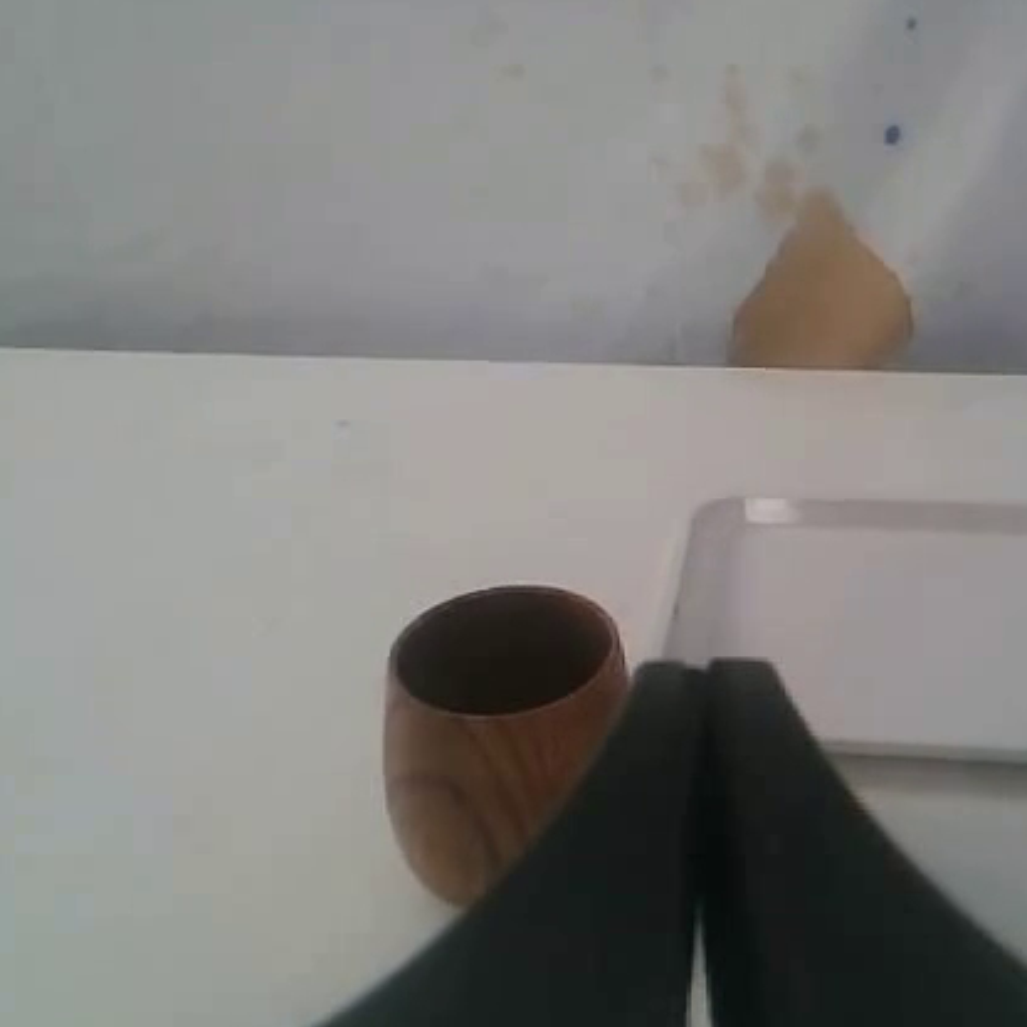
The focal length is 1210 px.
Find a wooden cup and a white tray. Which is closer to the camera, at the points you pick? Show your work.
Wooden cup: at (502, 722), depth: about 31.6 cm
White tray: at (996, 633), depth: about 48.4 cm
Comparison: 31.6 < 48.4
Closer to the camera: wooden cup
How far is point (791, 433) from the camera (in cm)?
65.9
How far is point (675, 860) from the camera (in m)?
0.081
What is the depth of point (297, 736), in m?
0.431
